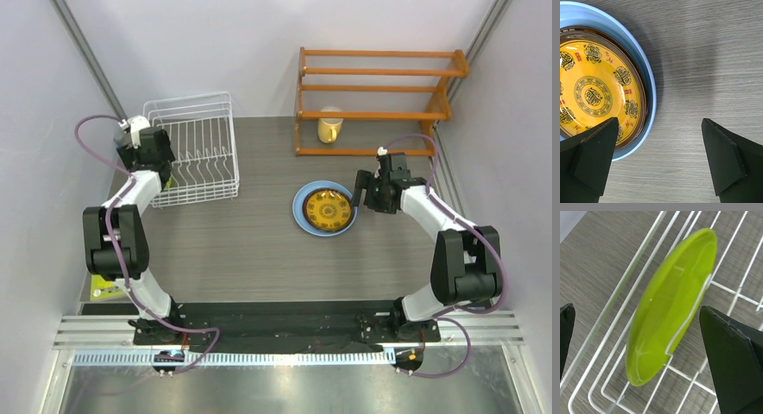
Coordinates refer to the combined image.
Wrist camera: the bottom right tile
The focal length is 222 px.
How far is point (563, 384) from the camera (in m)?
0.264
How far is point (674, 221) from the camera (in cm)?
30.0
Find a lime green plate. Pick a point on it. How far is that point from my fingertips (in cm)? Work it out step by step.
Where the fingertips would meet: at (639, 310), depth ≈ 14.9 cm
Lime green plate: at (672, 305), depth ≈ 19.8 cm
Forward = object depth - fingertip depth = 19.8 - 14.9 = 4.9 cm
Right of the fingertips ≈ 2.8 cm
Down from the fingertips ≈ 0.1 cm
Straight-line distance = √(forward² + right² + down²) = √(4.9² + 2.8² + 0.1²) = 5.6 cm
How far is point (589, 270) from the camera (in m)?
0.297
